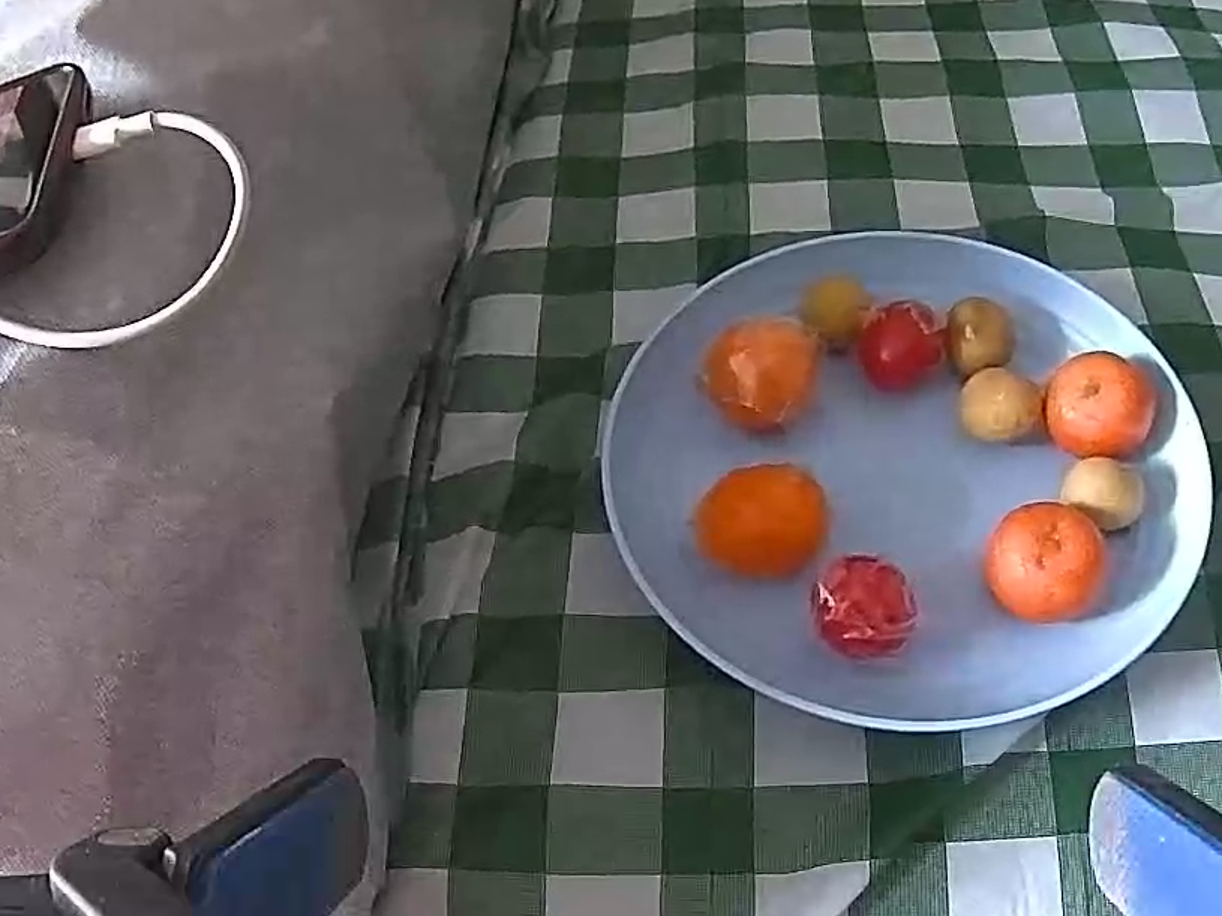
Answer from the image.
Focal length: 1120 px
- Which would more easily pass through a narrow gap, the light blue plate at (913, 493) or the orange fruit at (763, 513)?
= the orange fruit
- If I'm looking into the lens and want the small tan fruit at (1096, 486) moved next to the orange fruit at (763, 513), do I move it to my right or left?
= right
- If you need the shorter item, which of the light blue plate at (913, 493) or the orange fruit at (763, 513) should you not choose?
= the light blue plate
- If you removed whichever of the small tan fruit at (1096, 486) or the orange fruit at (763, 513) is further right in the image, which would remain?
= the orange fruit
